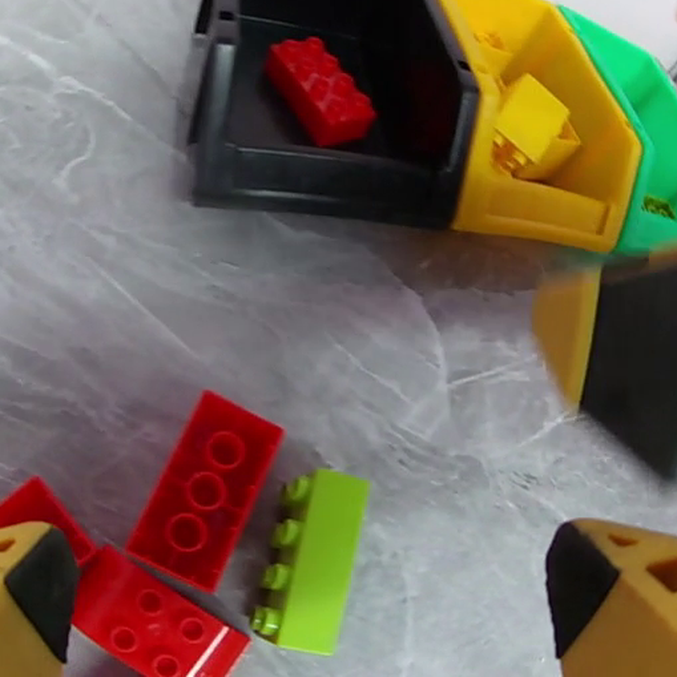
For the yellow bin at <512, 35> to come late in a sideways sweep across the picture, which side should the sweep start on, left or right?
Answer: left
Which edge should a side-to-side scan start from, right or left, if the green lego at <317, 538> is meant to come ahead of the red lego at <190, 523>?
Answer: right
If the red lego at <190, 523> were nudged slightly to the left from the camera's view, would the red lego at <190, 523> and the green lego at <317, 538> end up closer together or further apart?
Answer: further apart
